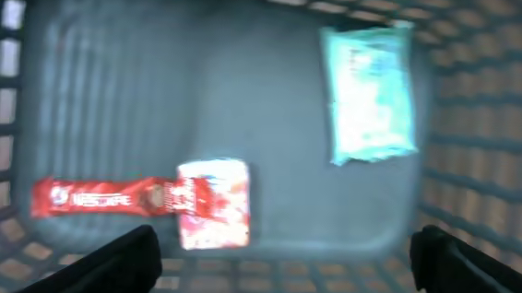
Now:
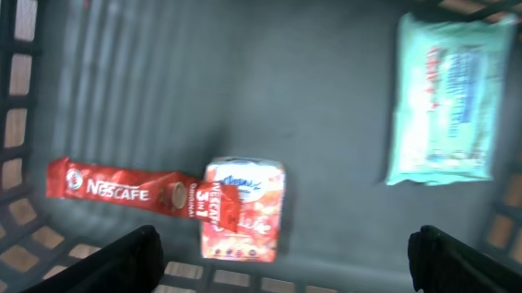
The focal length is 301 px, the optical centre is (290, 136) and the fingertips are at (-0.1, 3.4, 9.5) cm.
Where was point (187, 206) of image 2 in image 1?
[166, 203]
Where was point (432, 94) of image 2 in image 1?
[356, 86]
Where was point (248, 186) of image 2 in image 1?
[217, 179]
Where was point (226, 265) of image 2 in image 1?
[206, 255]
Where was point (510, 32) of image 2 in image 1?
[407, 32]
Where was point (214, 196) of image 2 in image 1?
[188, 190]
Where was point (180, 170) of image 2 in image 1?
[155, 175]
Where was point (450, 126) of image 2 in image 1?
[376, 110]
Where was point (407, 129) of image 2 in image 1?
[342, 116]
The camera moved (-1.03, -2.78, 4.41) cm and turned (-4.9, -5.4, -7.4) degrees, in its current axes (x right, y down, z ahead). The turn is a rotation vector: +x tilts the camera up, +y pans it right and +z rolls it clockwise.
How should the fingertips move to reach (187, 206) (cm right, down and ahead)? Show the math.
Match in image 1: (166, 203)
Lens distortion: small
Without the rotation = (166, 203) rotated by (4.9, 5.4, 7.4) degrees = (194, 161)
Shift in y = 161 − 206 = -45 px
Pixels from centre = 161 − 136 = 25 px
Depth = (focal length × move down − pixels from centre × move ahead) / shift = (301 × (-2.78) − 25 × 4.41) / (-45) = (-836.78 − 110.25) / (-45) = -947.03 / (-45) = 21.0 cm
Right of the camera = (x − centre x) × depth / focal length = (187 − 290) × 21.0 / 301 = -7.2 cm
Down from the camera = (y − centre y) × depth / focal length = (206 − 136) × 21.0 / 301 = 4.9 cm
From the fingertips = (right, down, depth) − fingertips = (-7.2, 4.9, 21.0) − (-0.1, 3.4, 9.5) = (-7.1, 1.5, 11.5) cm
Between the fingers? no
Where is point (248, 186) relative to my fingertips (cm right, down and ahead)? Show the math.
Match in image 1: (217, 179)
Lens distortion: small
Without the rotation = (217, 179) rotated by (4.9, 5.4, 7.4) degrees = (244, 145)
Shift in y = 145 − 186 = -41 px
Pixels from centre = 145 − 136 = 9 px
Depth = (focal length × move down − pixels from centre × move ahead) / shift = (301 × (-2.78) − 9 × 4.41) / (-41) = (-836.78 − 39.69) / (-41) = -876.47 / (-41) = 21.4 cm
Right of the camera = (x − centre x) × depth / focal length = (248 − 290) × 21.4 / 301 = -3.0 cm
Down from the camera = (y − centre y) × depth / focal length = (186 − 136) × 21.4 / 301 = 3.6 cm
From the fingertips = (right, down, depth) − fingertips = (-3.0, 3.6, 21.4) − (-0.1, 3.4, 9.5) = (-2.9, 0.2, 11.9) cm
Between the fingers? no
